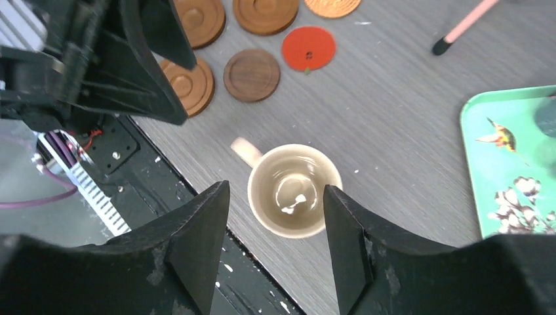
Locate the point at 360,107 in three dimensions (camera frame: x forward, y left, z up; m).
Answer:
(0.428, -0.122, 0.076)

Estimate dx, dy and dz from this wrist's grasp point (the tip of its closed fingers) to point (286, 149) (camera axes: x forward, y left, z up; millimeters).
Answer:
(136, -10, 26)

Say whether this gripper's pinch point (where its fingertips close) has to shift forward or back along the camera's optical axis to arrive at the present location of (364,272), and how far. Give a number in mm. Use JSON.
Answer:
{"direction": "back", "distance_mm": 73}

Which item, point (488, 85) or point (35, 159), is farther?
point (35, 159)

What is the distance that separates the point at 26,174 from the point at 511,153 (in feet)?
2.418

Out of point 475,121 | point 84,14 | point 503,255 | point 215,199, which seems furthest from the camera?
point 475,121

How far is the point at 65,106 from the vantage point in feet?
1.165

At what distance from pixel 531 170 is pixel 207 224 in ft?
1.541

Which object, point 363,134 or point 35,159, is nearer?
point 363,134

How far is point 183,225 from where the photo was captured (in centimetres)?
8.8

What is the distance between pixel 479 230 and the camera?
15.13 inches

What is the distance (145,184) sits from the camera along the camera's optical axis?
43.4 centimetres

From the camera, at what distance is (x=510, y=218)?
1.246 feet

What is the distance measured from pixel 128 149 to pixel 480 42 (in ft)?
1.861

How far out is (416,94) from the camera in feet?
1.394

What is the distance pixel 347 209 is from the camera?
0.104 metres

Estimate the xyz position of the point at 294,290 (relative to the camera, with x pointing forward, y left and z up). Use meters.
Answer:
(0.391, -0.021, -0.182)

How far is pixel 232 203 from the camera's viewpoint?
41.9cm

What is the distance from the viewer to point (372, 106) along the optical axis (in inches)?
16.81

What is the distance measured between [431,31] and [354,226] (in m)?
0.468

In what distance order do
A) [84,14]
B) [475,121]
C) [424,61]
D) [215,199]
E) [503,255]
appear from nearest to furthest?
[503,255] → [215,199] → [84,14] → [475,121] → [424,61]

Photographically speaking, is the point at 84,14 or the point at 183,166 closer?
the point at 84,14

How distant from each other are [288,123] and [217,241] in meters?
0.327

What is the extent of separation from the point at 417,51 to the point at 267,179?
1.062 feet

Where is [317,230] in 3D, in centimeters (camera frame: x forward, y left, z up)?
(26.8, -3.6, -6.8)

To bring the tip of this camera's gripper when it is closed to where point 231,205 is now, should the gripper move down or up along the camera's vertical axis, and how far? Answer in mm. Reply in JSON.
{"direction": "down", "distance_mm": 52}

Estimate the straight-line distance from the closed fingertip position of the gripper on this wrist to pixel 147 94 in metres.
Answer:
0.129
